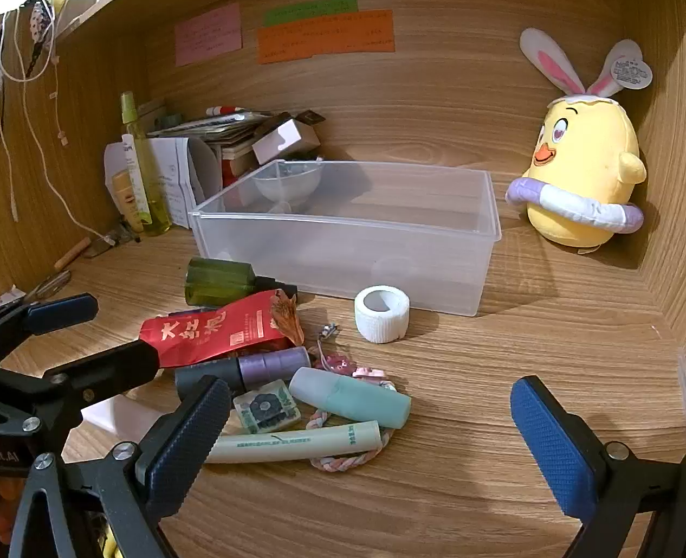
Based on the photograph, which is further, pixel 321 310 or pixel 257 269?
pixel 257 269

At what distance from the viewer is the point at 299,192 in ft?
1.344

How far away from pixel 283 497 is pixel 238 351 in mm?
101

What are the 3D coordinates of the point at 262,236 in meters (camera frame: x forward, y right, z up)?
(0.266, -0.066, 0.035)

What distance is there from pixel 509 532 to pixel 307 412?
0.135 meters

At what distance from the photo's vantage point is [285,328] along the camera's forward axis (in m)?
0.225

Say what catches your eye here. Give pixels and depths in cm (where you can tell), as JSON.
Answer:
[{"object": "green bottle", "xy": [218, 280], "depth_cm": 25.5}, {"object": "red pouch", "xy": [212, 334], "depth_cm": 23.0}, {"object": "clear plastic bin", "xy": [353, 256]}, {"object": "mint cap-shaped container", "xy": [350, 397], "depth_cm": 17.7}, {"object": "white tape roll", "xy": [383, 313]}, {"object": "yellow chick plush", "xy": [583, 180], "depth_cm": 24.6}]

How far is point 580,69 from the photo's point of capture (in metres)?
0.287

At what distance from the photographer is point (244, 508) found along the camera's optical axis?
0.139 meters

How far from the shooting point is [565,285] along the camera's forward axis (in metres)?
0.266

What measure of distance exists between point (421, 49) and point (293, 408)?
1.431 ft

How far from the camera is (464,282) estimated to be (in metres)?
0.232

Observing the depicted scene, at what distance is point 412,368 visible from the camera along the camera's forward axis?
0.699ft

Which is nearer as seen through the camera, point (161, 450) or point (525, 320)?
point (161, 450)

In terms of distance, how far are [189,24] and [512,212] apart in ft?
2.015

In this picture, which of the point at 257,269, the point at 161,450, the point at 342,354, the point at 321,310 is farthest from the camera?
the point at 257,269

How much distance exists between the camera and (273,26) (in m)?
0.390

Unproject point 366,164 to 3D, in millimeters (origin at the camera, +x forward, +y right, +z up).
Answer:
(360, 25, 128)
